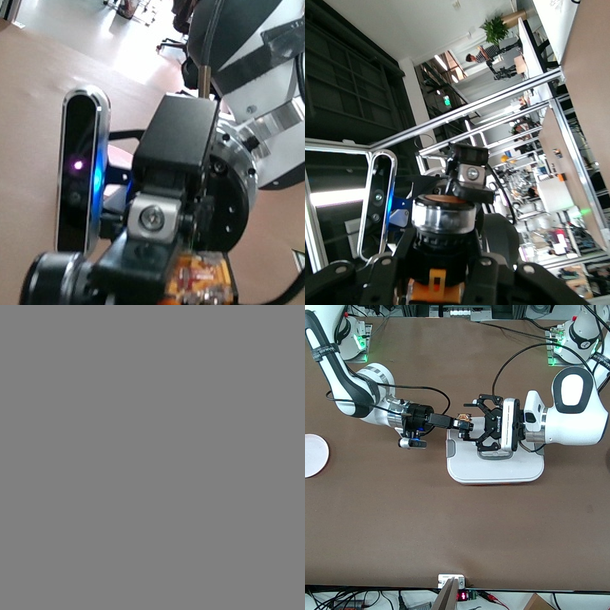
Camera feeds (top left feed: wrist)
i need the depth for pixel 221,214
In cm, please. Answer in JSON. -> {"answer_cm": 29.9}
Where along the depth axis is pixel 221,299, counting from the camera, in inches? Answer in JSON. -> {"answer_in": 5.8}
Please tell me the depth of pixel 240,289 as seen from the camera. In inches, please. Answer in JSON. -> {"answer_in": 29.5}
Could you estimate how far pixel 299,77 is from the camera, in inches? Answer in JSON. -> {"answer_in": 13.5}
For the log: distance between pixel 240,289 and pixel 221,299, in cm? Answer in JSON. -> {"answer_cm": 65.1}
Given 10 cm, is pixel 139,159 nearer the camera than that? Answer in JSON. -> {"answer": false}
